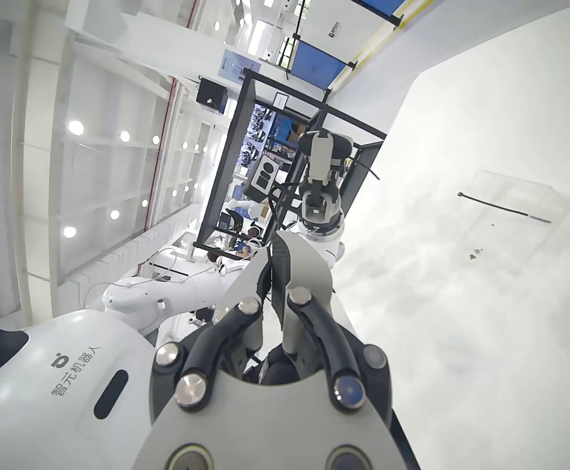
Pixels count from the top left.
camera to the white tabletop at pixel <445, 338> distance pls
Tell me briefly. Answer: 0.27m.
Estimate how far the white tabletop at pixel <445, 338> lies from pixel <506, 206> in the physical scene. Tell me briefly. Answer: 0.18m
Find the depth of pixel <142, 238>. Tell me briefly. Answer: Approximately 4.39m.
Camera distance of pixel <43, 229>? Tell me briefly. Answer: I'd say 2.36m.
What's the camera's distance to pixel <363, 340>? Tell me briefly. Answer: 0.42m from the camera.
Would you say pixel <159, 47> lies more than 1.7m from where the camera is? Answer yes or no. Answer: yes
In this picture, how far from the camera is pixel <107, 58>? Tell me briefly. Answer: I'd estimate 2.55m.
